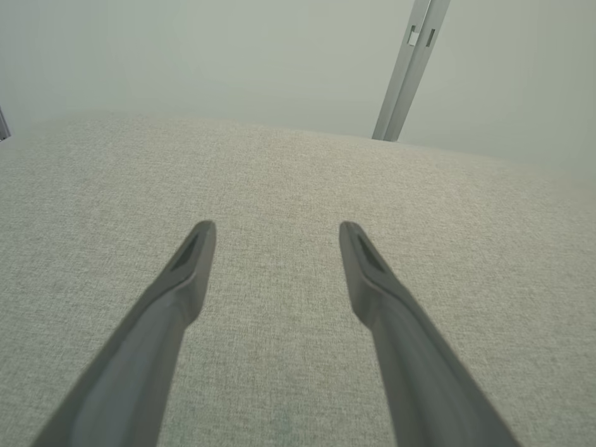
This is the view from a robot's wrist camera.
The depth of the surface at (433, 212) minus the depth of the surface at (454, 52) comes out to -15.2 in.
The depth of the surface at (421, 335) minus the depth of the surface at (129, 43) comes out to -22.1 in.
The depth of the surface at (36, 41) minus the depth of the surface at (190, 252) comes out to 20.5 in.
